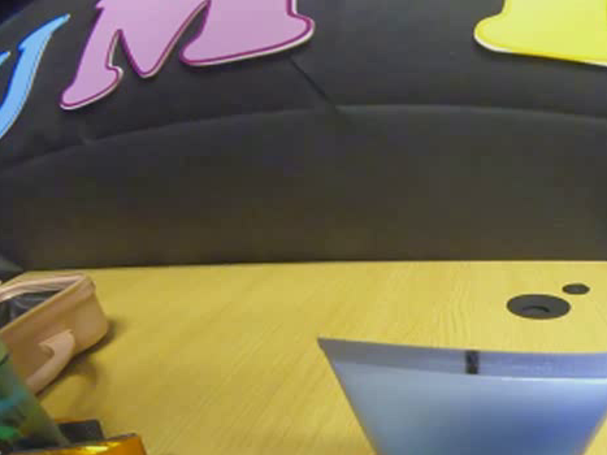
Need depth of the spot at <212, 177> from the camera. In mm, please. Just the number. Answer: 495
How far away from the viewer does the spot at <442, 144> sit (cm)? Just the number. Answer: 38.8
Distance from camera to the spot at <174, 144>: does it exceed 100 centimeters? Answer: No
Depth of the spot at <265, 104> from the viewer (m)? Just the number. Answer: 0.425
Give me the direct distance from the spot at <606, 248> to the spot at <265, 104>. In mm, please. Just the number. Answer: 453
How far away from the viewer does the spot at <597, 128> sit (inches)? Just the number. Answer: 12.4
